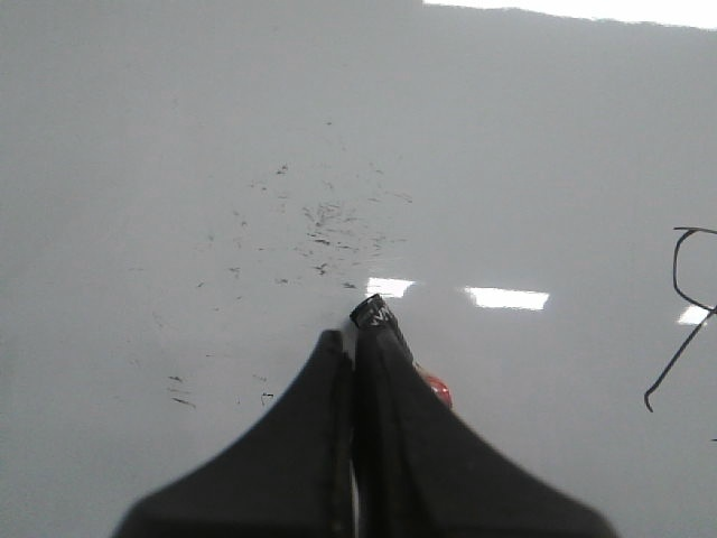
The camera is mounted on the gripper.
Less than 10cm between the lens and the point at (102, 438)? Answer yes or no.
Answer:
no
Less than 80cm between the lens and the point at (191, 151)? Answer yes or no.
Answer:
yes
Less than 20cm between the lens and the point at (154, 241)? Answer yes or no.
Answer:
no
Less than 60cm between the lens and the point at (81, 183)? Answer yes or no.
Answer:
yes
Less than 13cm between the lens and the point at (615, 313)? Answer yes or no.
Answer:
no
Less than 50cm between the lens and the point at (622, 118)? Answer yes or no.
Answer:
yes
